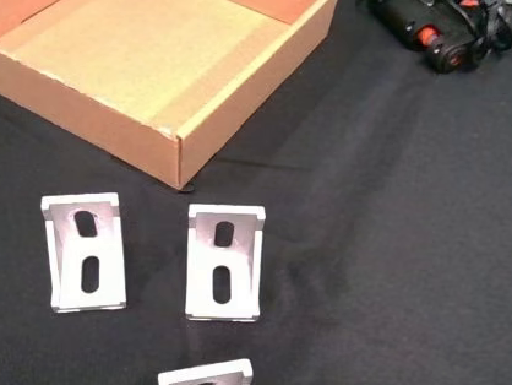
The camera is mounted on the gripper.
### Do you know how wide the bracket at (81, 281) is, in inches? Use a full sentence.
The bracket at (81, 281) measures 1.4 in across.

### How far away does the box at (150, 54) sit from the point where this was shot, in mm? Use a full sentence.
The box at (150, 54) appears at a camera distance of 352 mm.

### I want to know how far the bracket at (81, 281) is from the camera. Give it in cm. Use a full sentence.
The bracket at (81, 281) is at a depth of 24.4 cm.

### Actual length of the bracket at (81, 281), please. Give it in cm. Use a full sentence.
Judging from the image, the bracket at (81, 281) is about 5.5 cm long.

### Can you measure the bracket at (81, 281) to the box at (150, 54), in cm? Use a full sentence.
The 3D distance between the bracket at (81, 281) and the box at (150, 54) comes to 19.4 cm.

